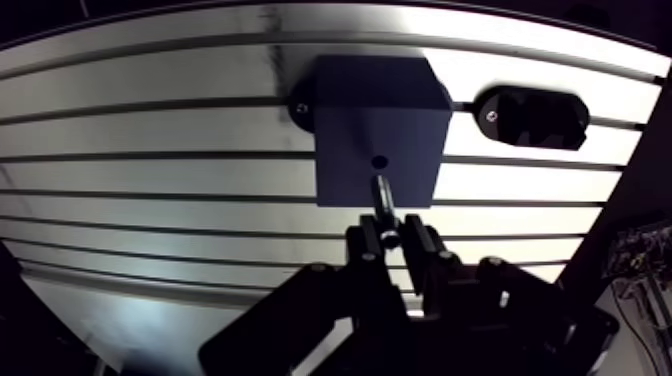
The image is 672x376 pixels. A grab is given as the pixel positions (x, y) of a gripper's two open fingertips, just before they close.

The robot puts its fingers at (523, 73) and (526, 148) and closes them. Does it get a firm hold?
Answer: Yes

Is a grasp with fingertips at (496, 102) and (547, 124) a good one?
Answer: No

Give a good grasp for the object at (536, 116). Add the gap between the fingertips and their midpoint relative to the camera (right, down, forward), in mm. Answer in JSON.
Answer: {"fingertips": [[537, 151], [545, 71]], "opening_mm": 74, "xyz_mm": [168, -60, 254]}

